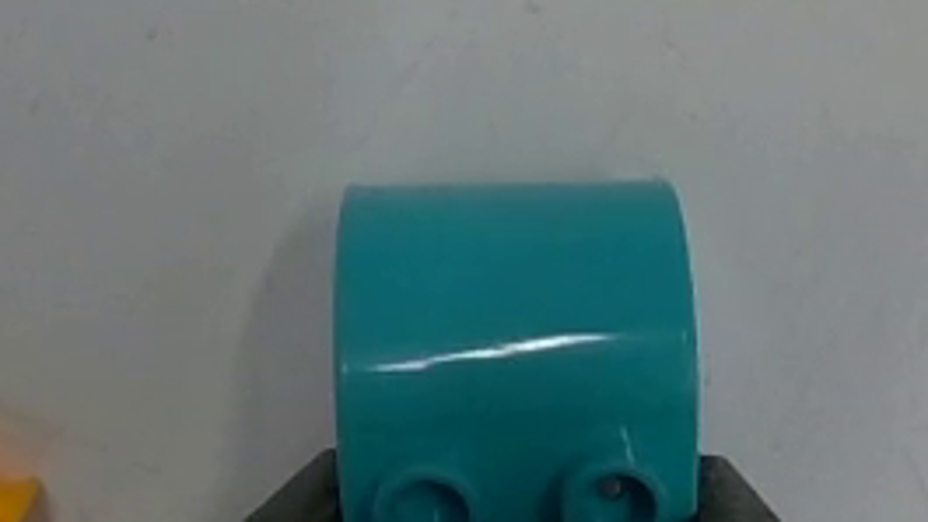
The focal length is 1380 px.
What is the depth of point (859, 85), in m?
0.157
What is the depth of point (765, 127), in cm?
15.6
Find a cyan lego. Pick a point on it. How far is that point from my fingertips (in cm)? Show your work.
Where the fingertips would meet: pixel (525, 487), depth ~ 14.9 cm
Cyan lego: pixel (520, 383), depth ~ 12.3 cm
Forward = object depth - fingertip depth = 12.3 - 14.9 = -2.6 cm
Right of the fingertips ~ 0.0 cm
Down from the fingertips ~ -1.2 cm
Straight-line distance = sqrt(forward**2 + right**2 + down**2) = sqrt((-2.6)**2 + 0.0**2 + (-1.2)**2) = 2.9 cm
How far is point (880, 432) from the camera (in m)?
0.169
